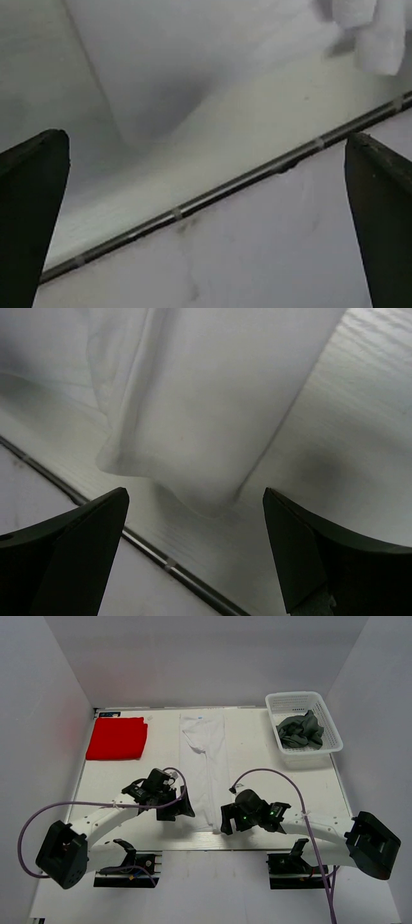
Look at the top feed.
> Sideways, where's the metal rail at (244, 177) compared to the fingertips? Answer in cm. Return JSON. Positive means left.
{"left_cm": -1.7}
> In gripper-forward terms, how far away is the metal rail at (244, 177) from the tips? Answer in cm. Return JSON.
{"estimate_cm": 5.3}
